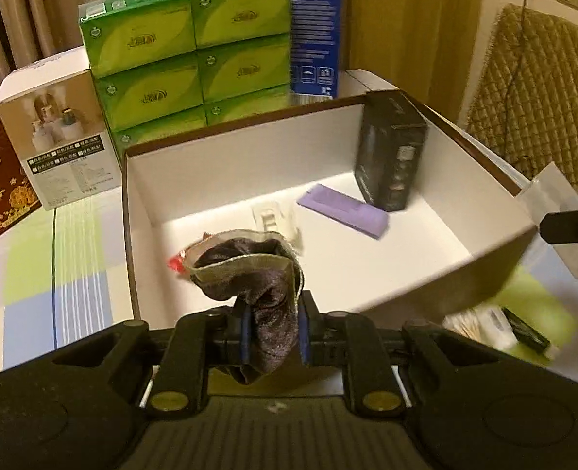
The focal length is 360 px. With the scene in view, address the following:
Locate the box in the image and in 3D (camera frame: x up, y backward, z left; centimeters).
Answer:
(410, 289), at (-3.7, -23.0, -8.0)

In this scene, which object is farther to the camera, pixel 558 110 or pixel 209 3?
pixel 558 110

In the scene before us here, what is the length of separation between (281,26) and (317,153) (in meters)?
0.18

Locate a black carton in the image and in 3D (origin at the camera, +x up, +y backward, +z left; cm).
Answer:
[390,158], at (8.0, -37.1, -10.8)

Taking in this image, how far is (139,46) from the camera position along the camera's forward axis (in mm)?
353

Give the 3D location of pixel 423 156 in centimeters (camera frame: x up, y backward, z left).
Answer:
(9.5, -42.2, -16.7)

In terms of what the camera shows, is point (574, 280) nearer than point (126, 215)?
No

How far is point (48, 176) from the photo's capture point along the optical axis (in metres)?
0.40

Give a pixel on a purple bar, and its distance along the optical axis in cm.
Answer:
(344, 212), 41.2 cm

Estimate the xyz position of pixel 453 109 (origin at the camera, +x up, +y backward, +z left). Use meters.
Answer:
(0.402, -1.049, -0.538)

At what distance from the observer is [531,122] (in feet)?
2.55

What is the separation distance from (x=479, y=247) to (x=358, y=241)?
0.14 m

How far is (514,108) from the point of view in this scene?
80.4cm

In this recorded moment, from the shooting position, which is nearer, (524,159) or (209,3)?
(209,3)

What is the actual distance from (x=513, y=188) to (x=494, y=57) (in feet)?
2.40

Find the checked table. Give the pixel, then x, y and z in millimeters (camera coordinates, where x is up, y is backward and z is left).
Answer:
(36,285), at (-65, -358, 302)

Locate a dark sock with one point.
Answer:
[257, 285]

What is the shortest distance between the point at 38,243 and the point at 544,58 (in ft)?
3.63

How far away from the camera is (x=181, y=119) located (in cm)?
45.5

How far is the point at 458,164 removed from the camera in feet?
1.20

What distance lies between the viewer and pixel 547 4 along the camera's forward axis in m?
0.61

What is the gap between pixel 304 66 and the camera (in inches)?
19.82
